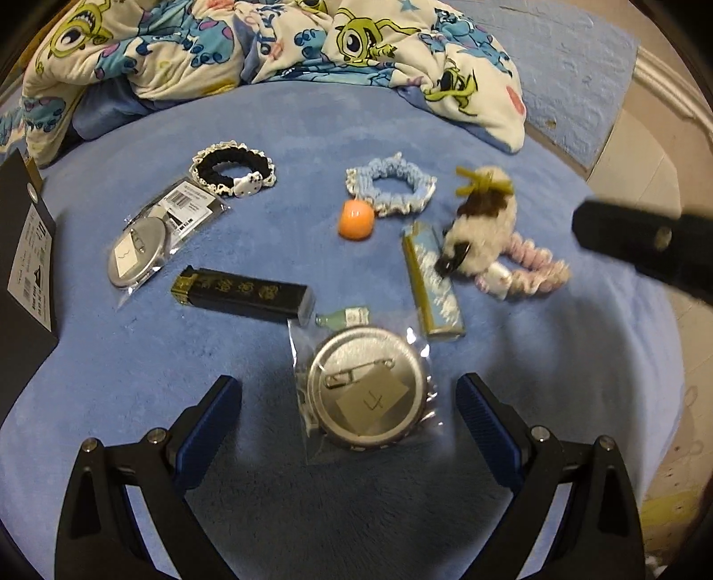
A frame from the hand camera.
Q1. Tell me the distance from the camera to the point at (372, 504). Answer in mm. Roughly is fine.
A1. It's roughly 89 millimetres from the lens.

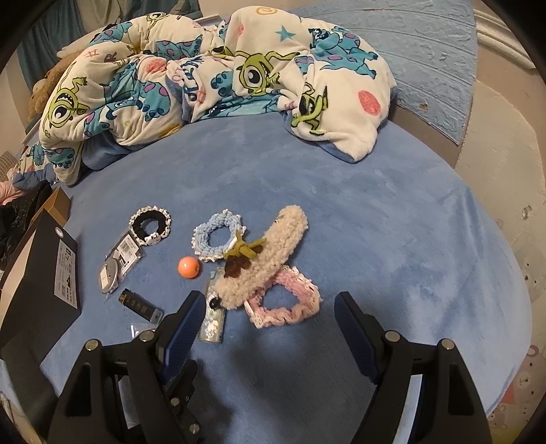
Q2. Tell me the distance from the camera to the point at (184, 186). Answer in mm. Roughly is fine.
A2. It's roughly 333 millimetres from the lens.

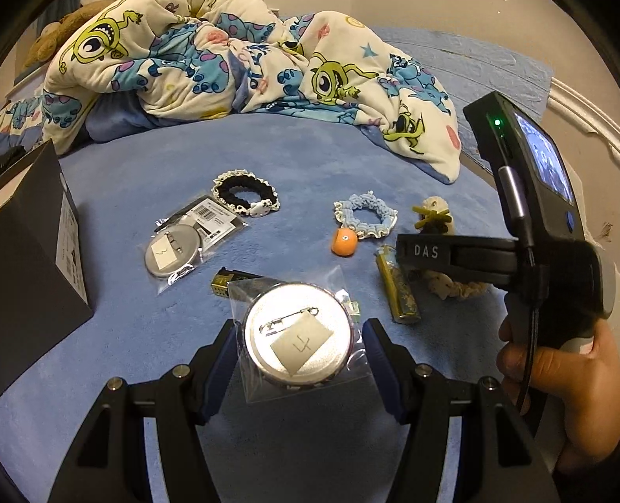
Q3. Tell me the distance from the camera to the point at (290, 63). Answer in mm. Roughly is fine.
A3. It's roughly 529 millimetres from the lens.

